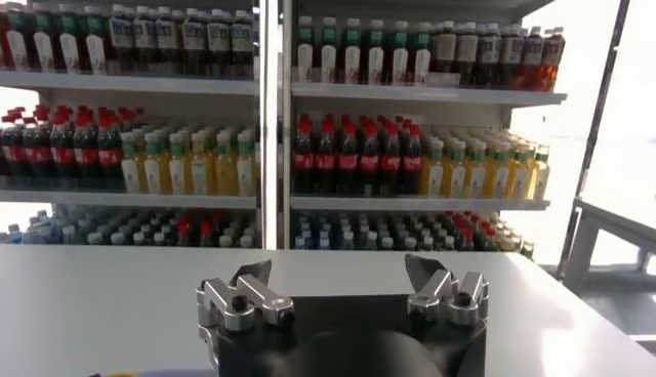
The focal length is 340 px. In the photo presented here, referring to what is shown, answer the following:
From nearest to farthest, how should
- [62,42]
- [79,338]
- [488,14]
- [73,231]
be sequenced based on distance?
[79,338]
[62,42]
[73,231]
[488,14]

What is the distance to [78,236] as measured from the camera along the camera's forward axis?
1135 mm

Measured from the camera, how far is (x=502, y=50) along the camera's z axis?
1.064 meters

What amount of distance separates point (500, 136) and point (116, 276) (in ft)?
4.102

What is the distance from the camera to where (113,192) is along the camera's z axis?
1.081m

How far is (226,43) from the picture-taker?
1032 mm

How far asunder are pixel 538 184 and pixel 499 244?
0.240 metres

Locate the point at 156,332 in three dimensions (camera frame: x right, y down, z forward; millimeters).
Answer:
(-198, 157, 380)

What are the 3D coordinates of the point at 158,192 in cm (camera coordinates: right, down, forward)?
(-56.1, -0.2, 109.2)

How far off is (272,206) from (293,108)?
35.5 centimetres

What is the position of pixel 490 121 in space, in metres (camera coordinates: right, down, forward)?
(0.672, -0.302, 1.436)

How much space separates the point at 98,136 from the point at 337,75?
30.19 inches

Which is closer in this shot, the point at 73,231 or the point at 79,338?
the point at 79,338

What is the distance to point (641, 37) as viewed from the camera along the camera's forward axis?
1.575 metres

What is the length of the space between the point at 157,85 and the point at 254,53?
12.10 inches

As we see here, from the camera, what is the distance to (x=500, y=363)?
1.177 feet

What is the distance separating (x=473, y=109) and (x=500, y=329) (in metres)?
1.196

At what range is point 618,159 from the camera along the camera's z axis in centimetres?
174.8

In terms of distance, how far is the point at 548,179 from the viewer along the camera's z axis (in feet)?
3.740

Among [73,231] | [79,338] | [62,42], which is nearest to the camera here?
[79,338]

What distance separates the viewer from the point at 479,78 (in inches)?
42.70

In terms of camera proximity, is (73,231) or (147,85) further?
(73,231)

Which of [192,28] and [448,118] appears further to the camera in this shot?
[448,118]
